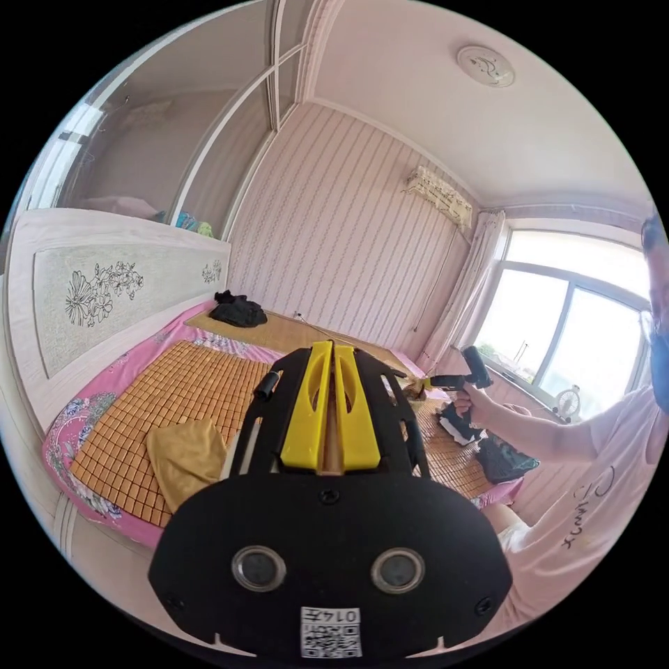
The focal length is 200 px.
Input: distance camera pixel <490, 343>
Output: about 218 cm
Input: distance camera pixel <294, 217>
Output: about 191 cm
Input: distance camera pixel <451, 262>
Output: about 248 cm
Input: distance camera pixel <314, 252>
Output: about 210 cm
